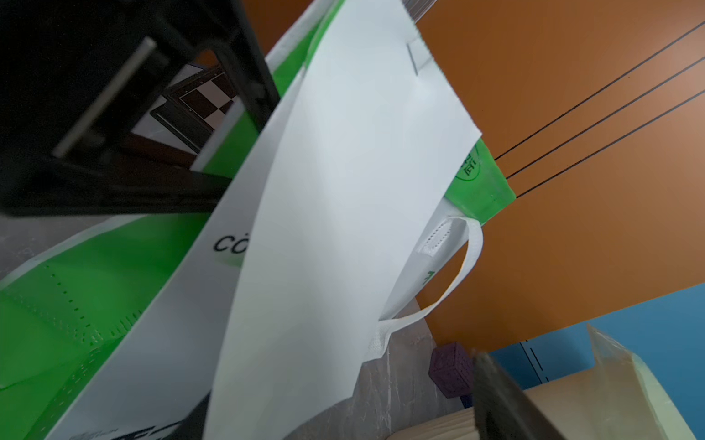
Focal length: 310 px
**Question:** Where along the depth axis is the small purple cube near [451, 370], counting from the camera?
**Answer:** 52.3 centimeters

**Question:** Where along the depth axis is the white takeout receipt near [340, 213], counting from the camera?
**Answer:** 10.1 centimeters

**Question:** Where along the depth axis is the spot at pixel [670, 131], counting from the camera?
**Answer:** 39.3 centimeters

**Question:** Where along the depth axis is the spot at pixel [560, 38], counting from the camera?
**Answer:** 46.0 centimeters

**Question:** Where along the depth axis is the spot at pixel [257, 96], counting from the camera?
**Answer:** 8.2 centimeters

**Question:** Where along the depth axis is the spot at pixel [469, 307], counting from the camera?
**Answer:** 58.2 centimeters

